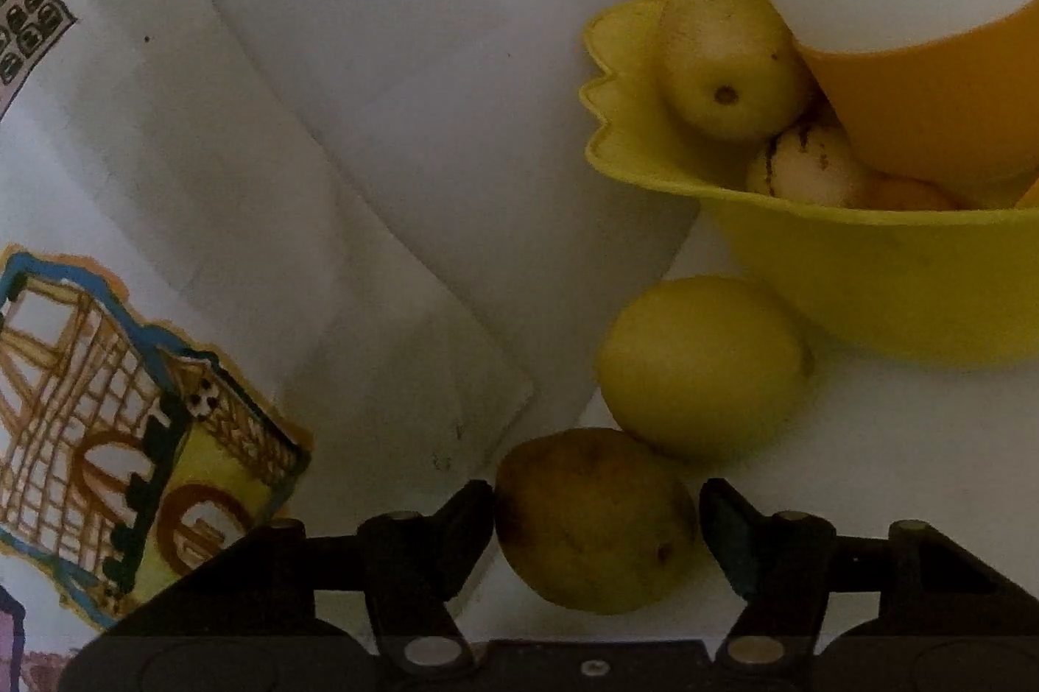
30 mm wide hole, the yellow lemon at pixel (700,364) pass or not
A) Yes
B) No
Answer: B) No
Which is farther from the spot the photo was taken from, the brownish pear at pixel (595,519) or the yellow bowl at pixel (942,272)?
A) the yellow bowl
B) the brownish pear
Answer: B) the brownish pear
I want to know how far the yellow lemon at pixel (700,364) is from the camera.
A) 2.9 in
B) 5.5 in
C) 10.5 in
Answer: B) 5.5 in
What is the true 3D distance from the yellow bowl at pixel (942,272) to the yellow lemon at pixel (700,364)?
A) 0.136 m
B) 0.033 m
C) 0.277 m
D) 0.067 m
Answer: D) 0.067 m
